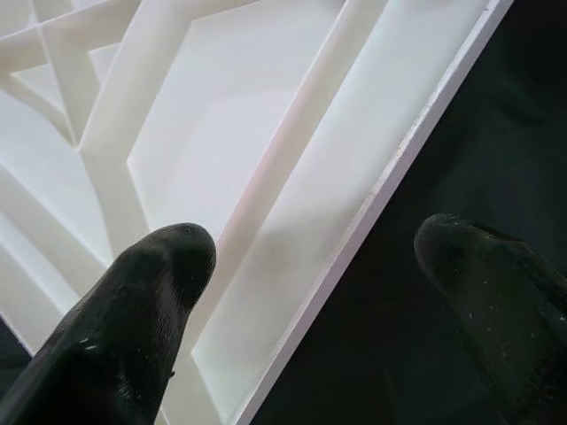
Prompt: Estimate how far from the lens the spot at pixel (x=505, y=156) is.
Response: 13.1 cm

Prompt: In terms of distance to the camera, which is greater: the spot at pixel (x=198, y=42) or the spot at pixel (x=496, y=186)?
Response: the spot at pixel (x=198, y=42)

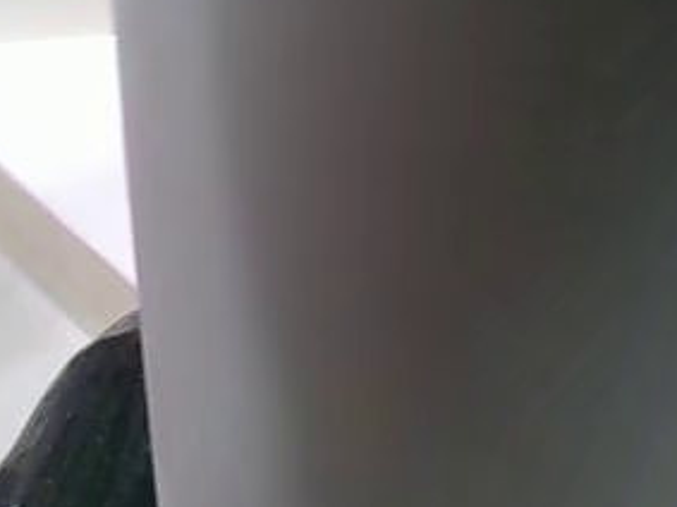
Prompt: Estimate how far from the lens the spot at pixel (x=465, y=230) is.
Response: 5.0 cm

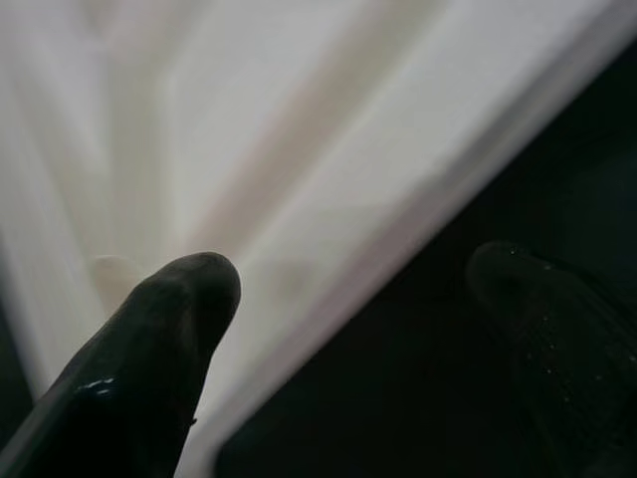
Prompt: Estimate how far from the lens the spot at pixel (x=197, y=331) is.
Response: 7.5 cm

